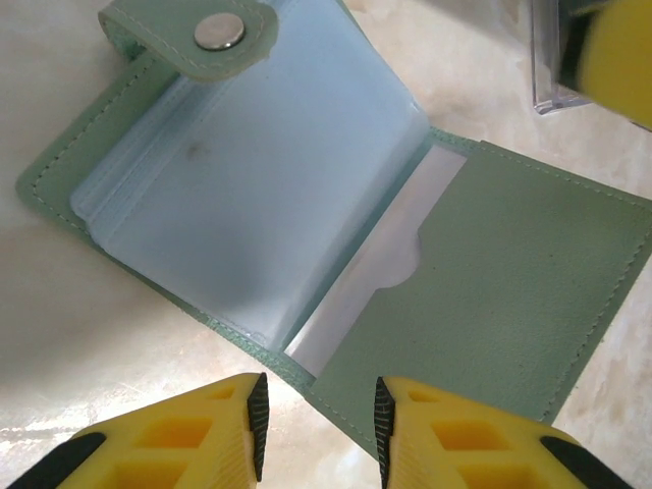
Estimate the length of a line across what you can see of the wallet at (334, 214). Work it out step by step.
Real size ≈ 13.6 cm
Endpoints: (120, 77), (580, 372)
Size in pixels = √((580 - 120)² + (372 - 77)²) = 546 px
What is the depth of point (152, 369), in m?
0.114
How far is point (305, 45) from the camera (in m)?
0.113
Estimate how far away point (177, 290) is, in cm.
10.3
